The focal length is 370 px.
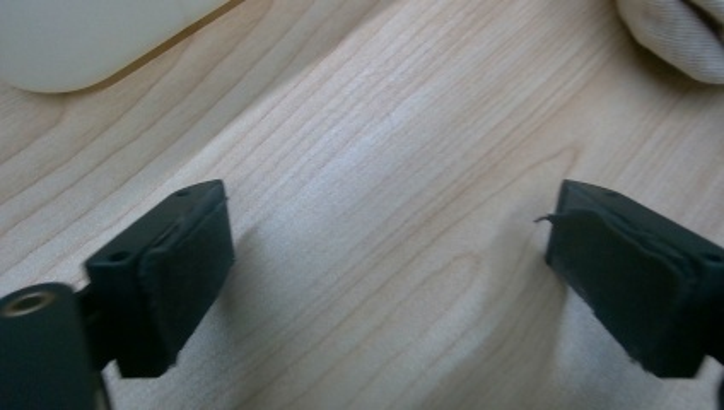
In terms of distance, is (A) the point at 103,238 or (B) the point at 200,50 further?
(B) the point at 200,50

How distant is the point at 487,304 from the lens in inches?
3.73

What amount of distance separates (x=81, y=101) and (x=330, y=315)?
107 mm

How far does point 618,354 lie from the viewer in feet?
0.295

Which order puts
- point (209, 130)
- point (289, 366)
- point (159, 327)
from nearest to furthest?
1. point (159, 327)
2. point (289, 366)
3. point (209, 130)

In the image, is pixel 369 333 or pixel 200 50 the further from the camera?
pixel 200 50

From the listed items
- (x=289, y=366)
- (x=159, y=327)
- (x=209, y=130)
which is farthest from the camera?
(x=209, y=130)

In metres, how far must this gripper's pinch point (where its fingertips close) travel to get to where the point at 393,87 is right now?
0.042

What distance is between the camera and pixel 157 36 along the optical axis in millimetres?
123

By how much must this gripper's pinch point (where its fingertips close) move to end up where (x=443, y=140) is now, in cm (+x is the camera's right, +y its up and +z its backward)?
(1.5, 2.2, -0.3)

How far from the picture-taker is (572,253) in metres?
0.081

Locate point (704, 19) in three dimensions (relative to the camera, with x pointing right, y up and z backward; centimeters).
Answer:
(10.4, 5.7, -11.3)

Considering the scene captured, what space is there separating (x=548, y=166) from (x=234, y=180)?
3.68 inches

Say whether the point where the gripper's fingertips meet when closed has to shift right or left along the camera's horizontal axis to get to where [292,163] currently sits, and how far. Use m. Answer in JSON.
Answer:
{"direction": "left", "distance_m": 0.031}

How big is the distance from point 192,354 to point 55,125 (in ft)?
0.285

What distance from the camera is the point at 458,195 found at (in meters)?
0.107

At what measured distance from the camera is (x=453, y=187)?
10.8 cm

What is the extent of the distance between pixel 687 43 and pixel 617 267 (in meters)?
0.091

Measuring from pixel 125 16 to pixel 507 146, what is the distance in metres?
0.131

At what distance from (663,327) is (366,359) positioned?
0.059 m

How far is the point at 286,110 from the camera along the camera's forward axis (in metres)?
0.119

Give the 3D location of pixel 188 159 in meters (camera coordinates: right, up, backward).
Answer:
(-0.052, 0.014, -0.112)

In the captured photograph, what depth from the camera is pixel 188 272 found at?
6.9cm

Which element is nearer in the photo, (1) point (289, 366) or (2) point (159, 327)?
(2) point (159, 327)

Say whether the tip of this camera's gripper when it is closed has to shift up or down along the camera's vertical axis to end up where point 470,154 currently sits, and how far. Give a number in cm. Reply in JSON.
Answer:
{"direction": "up", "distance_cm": 1.7}

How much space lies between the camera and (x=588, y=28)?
0.439 ft

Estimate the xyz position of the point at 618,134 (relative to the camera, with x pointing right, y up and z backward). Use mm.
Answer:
(81, 22, -115)
